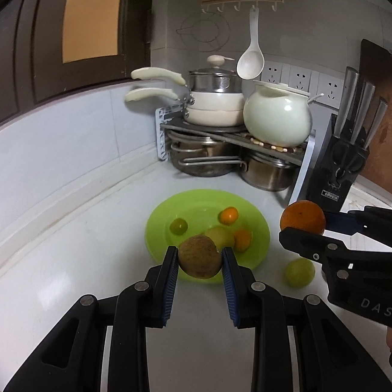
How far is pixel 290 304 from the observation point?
0.062 m

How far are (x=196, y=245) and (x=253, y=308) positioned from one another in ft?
0.171

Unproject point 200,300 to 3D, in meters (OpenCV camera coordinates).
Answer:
(0.005, 0.149, 0.234)

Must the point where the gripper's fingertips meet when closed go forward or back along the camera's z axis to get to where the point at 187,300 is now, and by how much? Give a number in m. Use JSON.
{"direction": "forward", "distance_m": 0.106}

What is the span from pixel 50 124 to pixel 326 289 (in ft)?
1.995

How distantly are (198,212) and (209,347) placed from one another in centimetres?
25.8

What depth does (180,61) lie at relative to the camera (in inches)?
17.64

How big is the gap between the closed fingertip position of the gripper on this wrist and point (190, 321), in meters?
0.150

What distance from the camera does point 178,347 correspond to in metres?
0.177

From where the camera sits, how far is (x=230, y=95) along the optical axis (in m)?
0.395

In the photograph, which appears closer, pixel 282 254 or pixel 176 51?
pixel 282 254

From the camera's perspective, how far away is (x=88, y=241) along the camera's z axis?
31.1 cm

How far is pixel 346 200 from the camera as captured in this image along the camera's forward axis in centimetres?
43.1

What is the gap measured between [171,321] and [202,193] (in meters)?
0.270

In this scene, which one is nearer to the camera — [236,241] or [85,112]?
[236,241]

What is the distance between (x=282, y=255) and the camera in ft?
0.966

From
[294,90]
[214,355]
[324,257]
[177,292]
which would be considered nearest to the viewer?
[324,257]

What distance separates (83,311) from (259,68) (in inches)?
19.52

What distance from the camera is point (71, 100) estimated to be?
0.956ft

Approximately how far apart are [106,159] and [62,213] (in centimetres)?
17.6

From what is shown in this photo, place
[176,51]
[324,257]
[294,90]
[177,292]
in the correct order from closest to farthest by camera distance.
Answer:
[324,257] < [177,292] < [294,90] < [176,51]

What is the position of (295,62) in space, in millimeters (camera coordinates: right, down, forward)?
(273, -378, 362)

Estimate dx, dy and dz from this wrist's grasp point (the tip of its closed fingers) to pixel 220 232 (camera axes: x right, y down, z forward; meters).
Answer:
(0.035, 0.013, 0.146)

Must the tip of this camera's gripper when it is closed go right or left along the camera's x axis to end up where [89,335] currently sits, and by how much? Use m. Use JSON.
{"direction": "left", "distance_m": 0.040}

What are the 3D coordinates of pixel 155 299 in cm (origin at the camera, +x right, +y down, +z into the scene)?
(-1.7, 4.3, 6.8)

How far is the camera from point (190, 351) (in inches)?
6.78

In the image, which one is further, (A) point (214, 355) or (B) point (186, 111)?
(B) point (186, 111)
